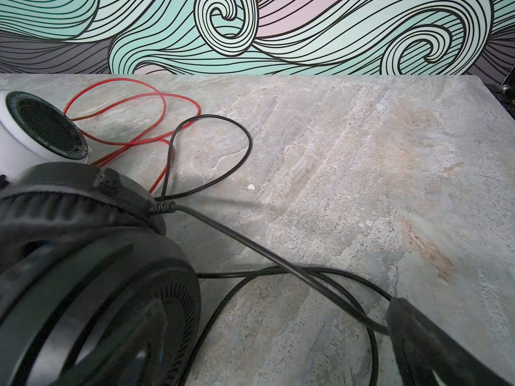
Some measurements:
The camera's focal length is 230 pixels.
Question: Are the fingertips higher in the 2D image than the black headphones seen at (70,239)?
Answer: No.

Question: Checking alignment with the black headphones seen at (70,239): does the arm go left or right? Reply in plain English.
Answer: From what I can see, left.

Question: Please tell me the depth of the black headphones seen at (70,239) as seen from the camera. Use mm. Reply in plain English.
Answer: It's about 106 millimetres away.

